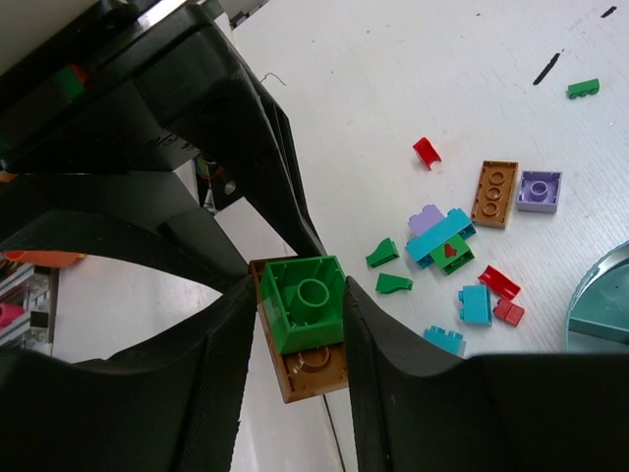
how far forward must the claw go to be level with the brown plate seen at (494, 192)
191 millimetres

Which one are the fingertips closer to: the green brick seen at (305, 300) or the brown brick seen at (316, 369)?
the green brick

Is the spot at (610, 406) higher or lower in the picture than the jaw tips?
lower

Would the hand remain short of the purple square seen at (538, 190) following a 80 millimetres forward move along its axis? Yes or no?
yes

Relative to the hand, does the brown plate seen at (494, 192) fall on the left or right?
right

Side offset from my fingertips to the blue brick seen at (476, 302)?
144 millimetres to the right

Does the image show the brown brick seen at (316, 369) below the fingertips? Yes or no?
yes

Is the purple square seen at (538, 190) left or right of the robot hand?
right

